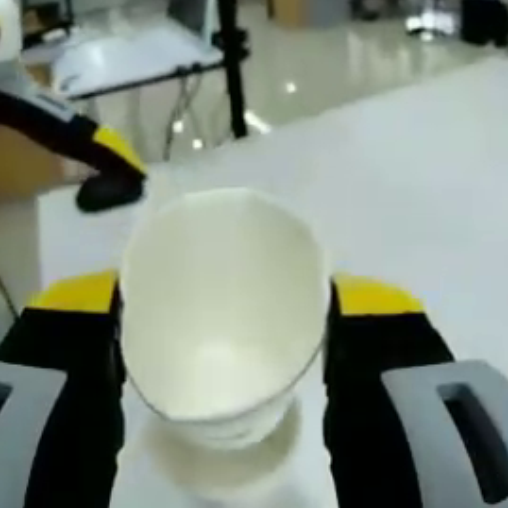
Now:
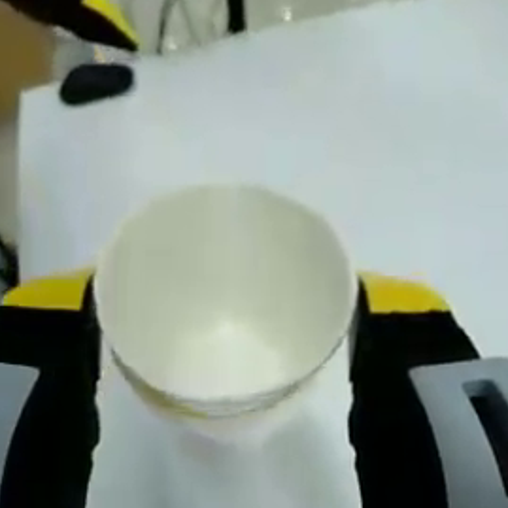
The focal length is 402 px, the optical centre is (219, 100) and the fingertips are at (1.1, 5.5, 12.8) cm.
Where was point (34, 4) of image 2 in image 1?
[49, 137]
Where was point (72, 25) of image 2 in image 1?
[86, 158]
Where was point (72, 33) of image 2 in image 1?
[86, 164]
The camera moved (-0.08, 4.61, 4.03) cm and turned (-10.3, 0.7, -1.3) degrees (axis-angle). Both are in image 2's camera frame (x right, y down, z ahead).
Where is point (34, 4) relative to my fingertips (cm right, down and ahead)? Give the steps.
Match in image 1: (49, 137)
Lens distortion: too large to triangulate
Estimated depth ≈ 23.8 cm
Right of the camera ≈ -12.1 cm
Down from the camera ≈ -6.3 cm
Offset = (right, down, depth) - fingertips = (-12.1, -6.3, 23.8) - (1.1, 5.5, 12.8) = (-13.2, -11.8, 11.0) cm
Between the fingers? no
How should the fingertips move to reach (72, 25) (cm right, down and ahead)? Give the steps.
Match in image 1: (86, 158)
Lens distortion: too large to triangulate
Estimated depth ≈ 24.8 cm
Right of the camera ≈ -9.6 cm
Down from the camera ≈ -4.9 cm
Offset = (right, down, depth) - fingertips = (-9.6, -4.9, 24.8) - (1.1, 5.5, 12.8) = (-10.7, -10.4, 12.0) cm
Between the fingers? no
